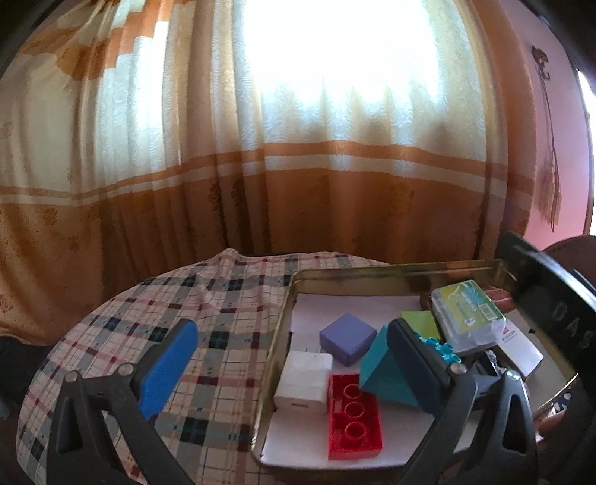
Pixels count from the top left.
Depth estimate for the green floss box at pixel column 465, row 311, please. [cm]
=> 14.5 cm
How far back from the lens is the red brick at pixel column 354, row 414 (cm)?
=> 11.7 cm
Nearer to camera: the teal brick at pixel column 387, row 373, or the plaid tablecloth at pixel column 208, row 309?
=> the teal brick
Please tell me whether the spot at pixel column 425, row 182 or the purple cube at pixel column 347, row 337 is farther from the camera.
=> the spot at pixel column 425, row 182
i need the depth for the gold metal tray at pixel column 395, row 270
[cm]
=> 23.6 cm
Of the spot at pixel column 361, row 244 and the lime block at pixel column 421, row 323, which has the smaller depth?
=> the lime block at pixel column 421, row 323
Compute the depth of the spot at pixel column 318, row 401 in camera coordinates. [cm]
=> 13.2 cm
